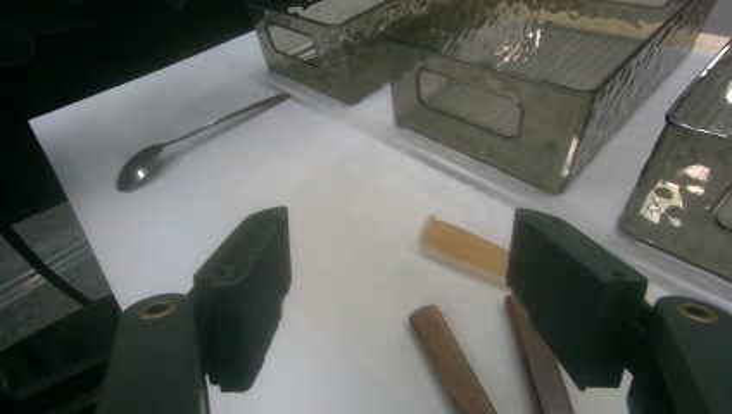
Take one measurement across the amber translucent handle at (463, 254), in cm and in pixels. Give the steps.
Real size: about 2.3 cm
Edge pixels: (458, 268), (473, 233)
Size in pixels = sqrt((473 - 458)^2 + (268 - 233)^2) = 38 px
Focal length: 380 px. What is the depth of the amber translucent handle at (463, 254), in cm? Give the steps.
Distance = focal length * real size / size in pixels = 380 * 2.3 / 38 = 23.0 cm
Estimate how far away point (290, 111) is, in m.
0.369
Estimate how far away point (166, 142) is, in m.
0.349
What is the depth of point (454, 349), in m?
0.176
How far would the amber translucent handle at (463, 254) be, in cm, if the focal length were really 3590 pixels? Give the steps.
Distance = focal length * real size / size in pixels = 3590 * 2.3 / 38 = 217.3 cm
